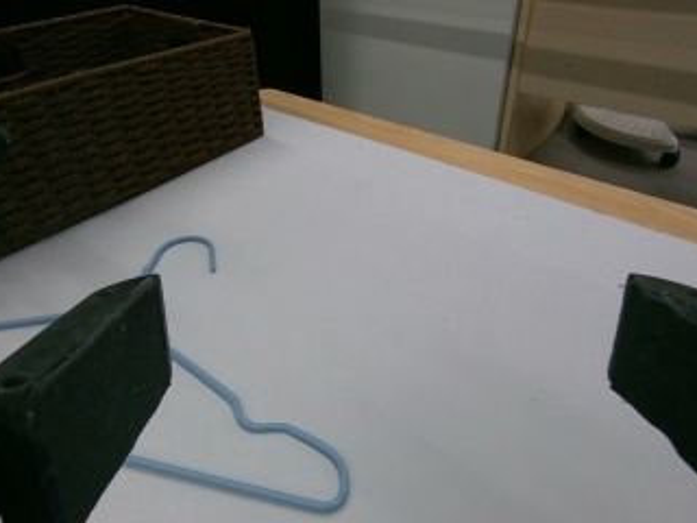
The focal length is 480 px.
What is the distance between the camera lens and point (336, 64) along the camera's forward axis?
5.456ft

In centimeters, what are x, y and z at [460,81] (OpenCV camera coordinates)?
(34.4, -55.2, 145.2)

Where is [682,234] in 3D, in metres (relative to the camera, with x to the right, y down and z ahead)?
(0.290, -0.024, 0.409)

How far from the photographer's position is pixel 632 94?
123.5cm

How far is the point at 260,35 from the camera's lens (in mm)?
1333

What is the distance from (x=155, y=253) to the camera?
1.296 feet

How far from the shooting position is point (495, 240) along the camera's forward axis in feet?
1.293

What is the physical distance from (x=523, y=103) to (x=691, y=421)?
61.41 inches

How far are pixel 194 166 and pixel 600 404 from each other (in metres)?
0.435

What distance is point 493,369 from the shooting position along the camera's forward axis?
0.292 metres

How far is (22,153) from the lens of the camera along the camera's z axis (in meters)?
0.381

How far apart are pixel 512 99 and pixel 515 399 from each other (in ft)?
4.330

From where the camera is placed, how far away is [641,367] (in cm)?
8.4

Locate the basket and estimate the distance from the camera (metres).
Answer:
(103, 99), 0.412 metres

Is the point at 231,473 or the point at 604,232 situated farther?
the point at 604,232

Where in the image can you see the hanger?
[245, 419]

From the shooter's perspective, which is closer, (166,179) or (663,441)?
(663,441)

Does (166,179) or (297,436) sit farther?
(166,179)

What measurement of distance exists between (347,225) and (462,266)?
0.357 feet
